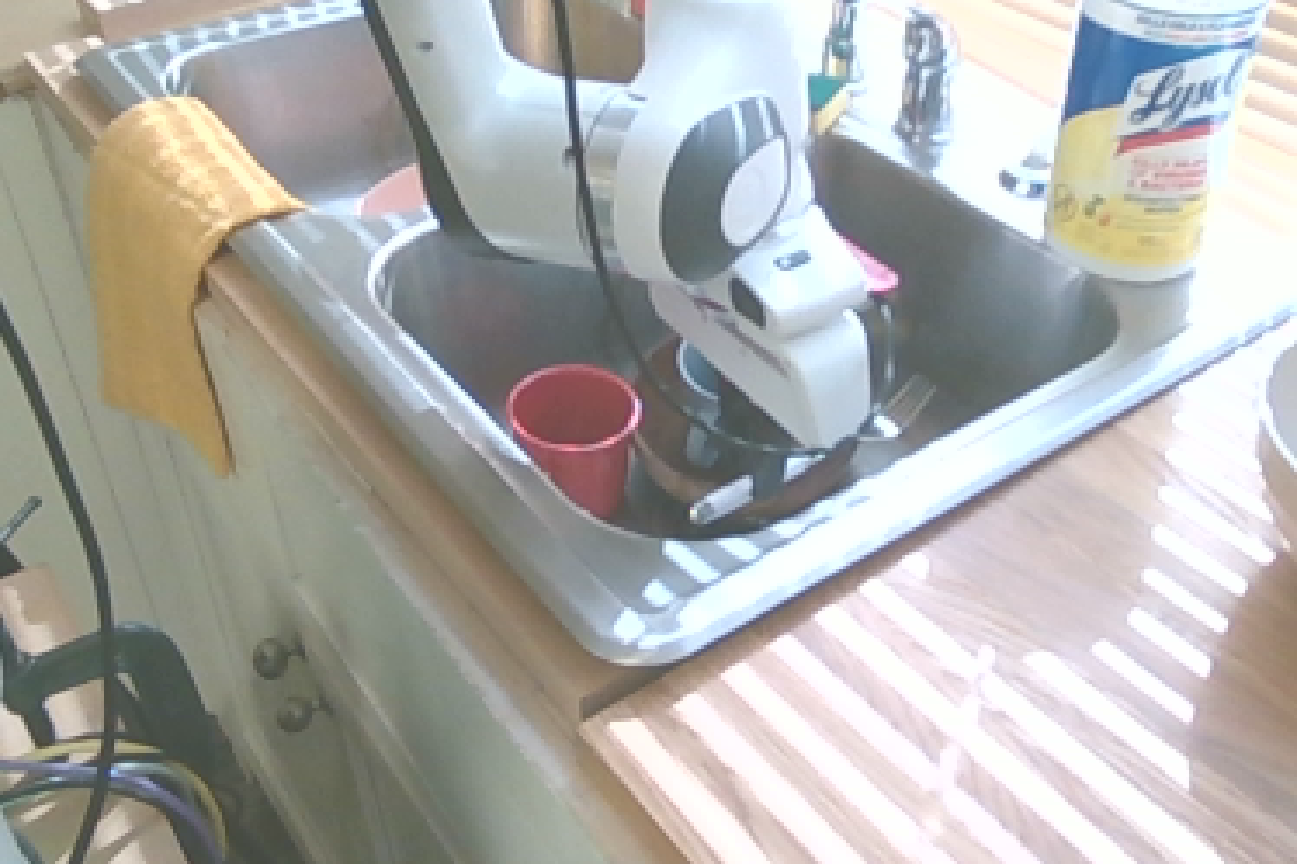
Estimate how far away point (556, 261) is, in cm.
69.4
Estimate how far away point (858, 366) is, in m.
0.75
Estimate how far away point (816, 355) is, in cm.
74.0
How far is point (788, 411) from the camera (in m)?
0.78
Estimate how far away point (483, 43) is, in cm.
65.6
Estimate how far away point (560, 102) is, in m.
0.67
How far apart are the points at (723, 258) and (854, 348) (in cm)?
12.3
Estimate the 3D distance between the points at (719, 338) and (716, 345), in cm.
1.0
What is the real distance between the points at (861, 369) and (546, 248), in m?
0.19
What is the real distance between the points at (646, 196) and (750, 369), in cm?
19.6
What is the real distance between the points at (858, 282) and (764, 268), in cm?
5.1
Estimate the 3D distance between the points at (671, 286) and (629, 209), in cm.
23.1
